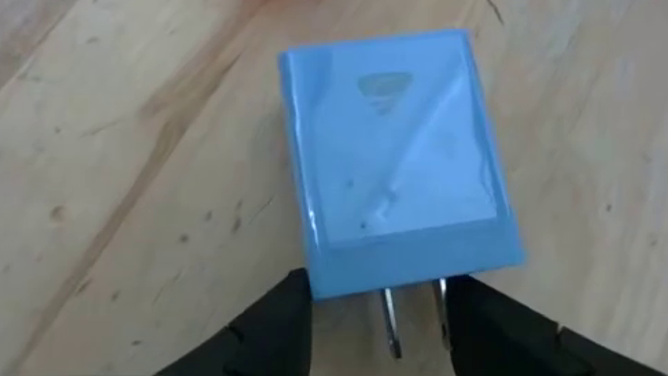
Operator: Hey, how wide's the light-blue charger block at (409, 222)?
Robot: Somewhere near 4.2 cm.
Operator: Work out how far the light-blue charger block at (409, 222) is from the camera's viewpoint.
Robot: Estimated at 8.7 cm.
